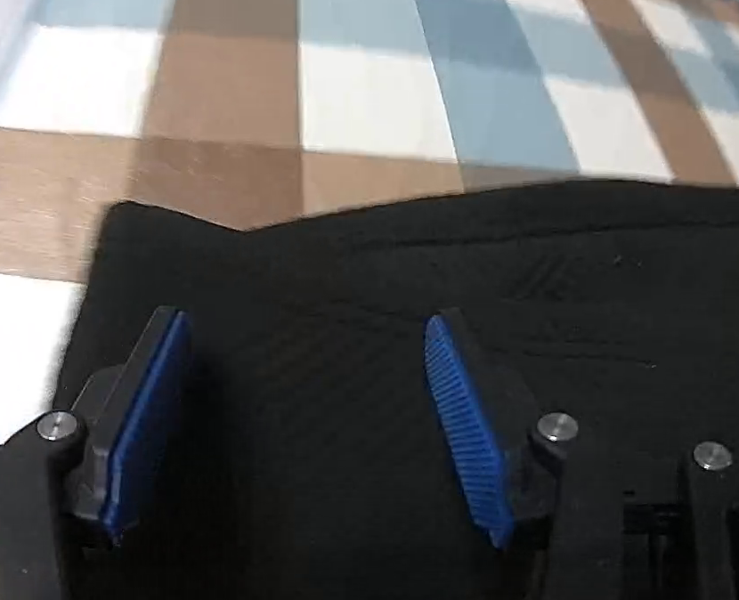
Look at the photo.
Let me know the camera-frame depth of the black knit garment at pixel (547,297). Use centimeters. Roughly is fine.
18 centimetres
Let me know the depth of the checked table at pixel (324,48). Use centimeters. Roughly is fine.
25 centimetres
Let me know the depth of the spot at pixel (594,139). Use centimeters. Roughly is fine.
28 centimetres
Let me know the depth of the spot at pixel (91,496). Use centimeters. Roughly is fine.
6 centimetres
